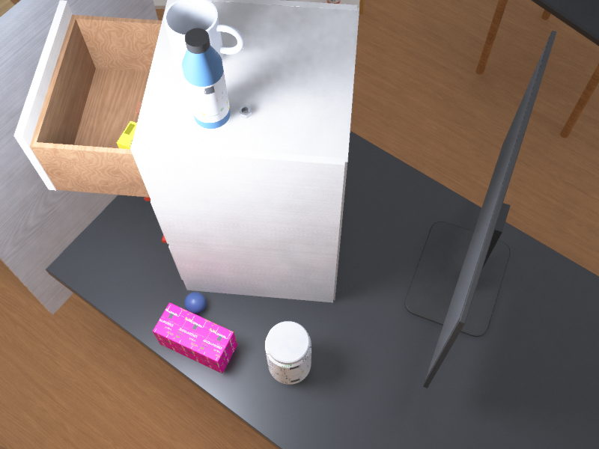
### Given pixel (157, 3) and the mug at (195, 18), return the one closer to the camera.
the mug at (195, 18)

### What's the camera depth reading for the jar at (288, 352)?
1.24 m

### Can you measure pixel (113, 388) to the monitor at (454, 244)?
1.13 m

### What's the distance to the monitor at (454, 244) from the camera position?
1.47 m

